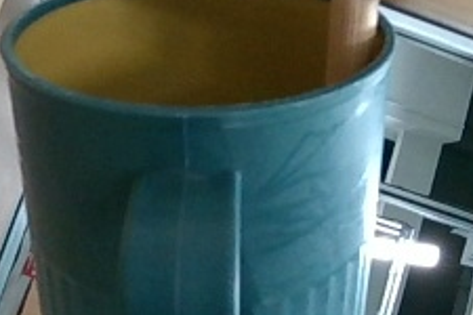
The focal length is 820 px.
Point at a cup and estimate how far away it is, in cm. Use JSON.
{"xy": [192, 175], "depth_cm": 13.4}
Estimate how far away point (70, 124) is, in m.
0.139
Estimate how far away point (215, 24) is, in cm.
20.8
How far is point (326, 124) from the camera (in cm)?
13.9
